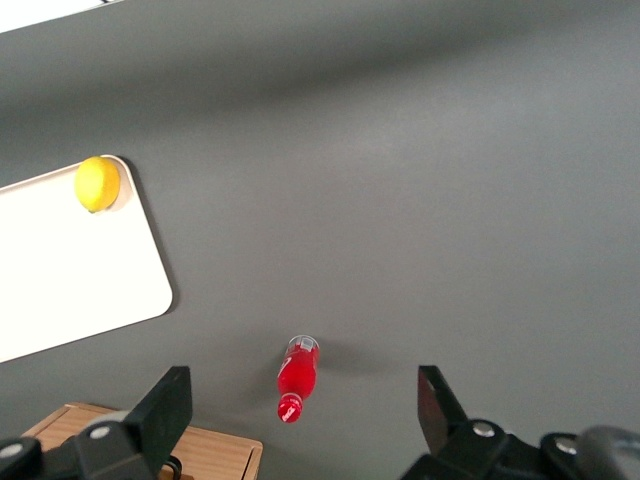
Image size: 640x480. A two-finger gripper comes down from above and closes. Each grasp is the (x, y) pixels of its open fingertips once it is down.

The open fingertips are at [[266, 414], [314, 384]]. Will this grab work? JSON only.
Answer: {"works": true}

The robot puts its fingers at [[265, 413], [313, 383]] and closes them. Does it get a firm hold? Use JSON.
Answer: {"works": true}

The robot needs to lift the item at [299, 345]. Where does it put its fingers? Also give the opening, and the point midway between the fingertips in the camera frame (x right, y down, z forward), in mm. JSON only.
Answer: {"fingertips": [[275, 379], [313, 419]], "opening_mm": 73, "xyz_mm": [-38, 202, 488]}

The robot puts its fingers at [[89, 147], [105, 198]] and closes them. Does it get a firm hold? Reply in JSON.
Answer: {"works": false, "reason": "finger_hits_object"}

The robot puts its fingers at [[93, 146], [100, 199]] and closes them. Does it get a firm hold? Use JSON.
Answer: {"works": false, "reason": "finger_hits_object"}

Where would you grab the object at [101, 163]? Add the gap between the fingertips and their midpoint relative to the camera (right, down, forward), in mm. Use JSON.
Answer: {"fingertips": [[100, 213], [101, 154]], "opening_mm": 90, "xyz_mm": [-341, -86, 584]}

